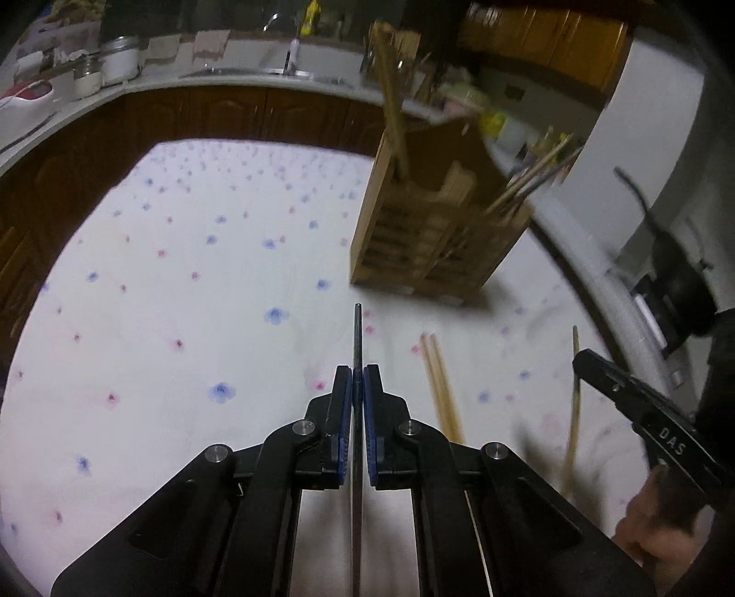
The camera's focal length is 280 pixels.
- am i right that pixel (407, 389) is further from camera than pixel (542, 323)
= No.
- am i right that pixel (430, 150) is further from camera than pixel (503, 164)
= No.
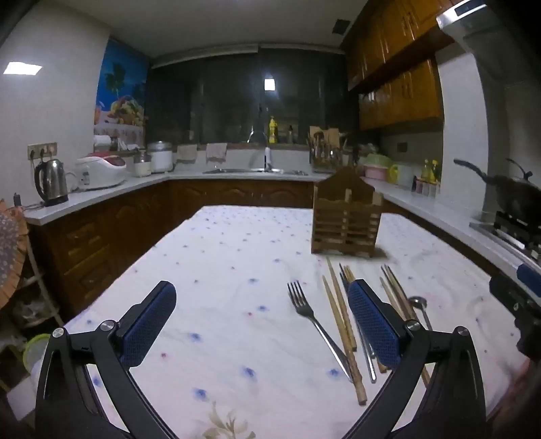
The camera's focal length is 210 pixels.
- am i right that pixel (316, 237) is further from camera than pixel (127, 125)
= No.
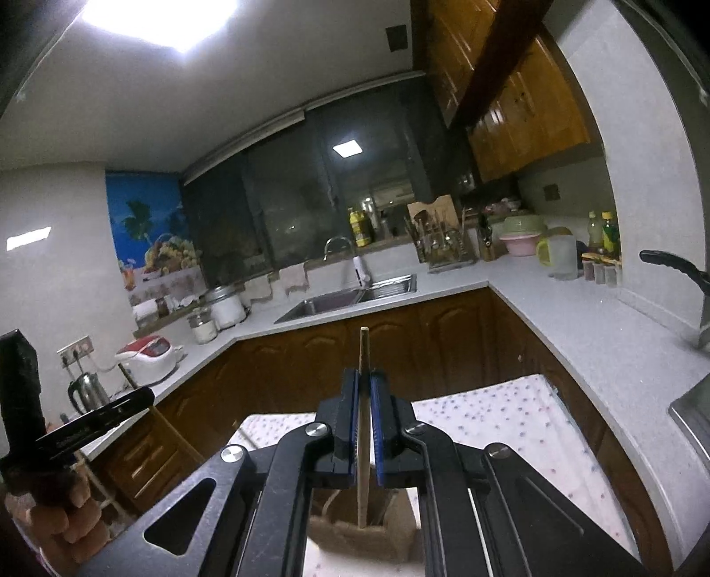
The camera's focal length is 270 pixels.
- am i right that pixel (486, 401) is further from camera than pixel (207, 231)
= No.
